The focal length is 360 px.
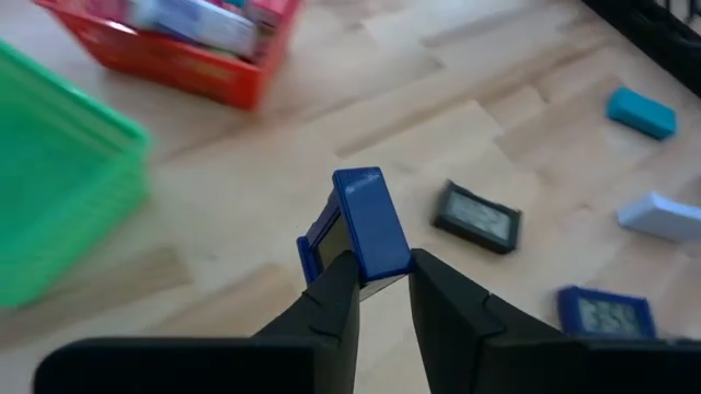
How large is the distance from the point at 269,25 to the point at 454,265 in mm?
216

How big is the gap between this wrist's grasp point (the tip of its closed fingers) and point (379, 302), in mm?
124

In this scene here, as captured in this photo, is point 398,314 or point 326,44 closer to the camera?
point 398,314

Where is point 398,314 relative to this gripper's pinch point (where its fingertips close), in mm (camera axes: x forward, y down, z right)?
(114, 53, 18)

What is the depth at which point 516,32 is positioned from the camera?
1.305ft

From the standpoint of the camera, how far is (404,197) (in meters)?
0.265

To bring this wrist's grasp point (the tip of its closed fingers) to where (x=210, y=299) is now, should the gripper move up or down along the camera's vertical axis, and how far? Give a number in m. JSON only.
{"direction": "down", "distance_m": 0.038}

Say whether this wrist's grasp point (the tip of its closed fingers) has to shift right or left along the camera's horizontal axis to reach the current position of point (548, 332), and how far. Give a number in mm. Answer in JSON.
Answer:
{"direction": "right", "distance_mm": 22}

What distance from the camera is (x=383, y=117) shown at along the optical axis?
0.298 meters

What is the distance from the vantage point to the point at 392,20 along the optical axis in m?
0.360

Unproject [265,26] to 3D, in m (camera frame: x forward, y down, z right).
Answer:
(0.255, -0.126, -0.064)

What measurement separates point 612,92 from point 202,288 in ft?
1.460

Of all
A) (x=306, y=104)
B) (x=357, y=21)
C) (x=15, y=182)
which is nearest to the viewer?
(x=15, y=182)

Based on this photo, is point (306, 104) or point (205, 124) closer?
point (205, 124)

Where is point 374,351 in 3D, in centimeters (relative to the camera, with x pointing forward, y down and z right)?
(21.0, 9.0, 1.2)

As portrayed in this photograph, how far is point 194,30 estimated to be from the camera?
235mm

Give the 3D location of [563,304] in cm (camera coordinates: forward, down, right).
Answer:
(24.3, 7.2, 14.5)

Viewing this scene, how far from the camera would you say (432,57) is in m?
0.347

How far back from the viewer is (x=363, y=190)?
0.339ft

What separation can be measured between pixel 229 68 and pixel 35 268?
0.154m

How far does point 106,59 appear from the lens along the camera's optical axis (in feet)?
0.838

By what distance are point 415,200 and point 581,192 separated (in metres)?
0.156

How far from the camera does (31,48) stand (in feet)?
0.841

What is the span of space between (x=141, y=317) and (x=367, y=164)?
175 mm

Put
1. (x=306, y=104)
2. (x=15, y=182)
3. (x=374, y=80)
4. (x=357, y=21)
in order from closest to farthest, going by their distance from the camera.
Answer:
(x=15, y=182)
(x=306, y=104)
(x=374, y=80)
(x=357, y=21)

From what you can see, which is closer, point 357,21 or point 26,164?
point 26,164
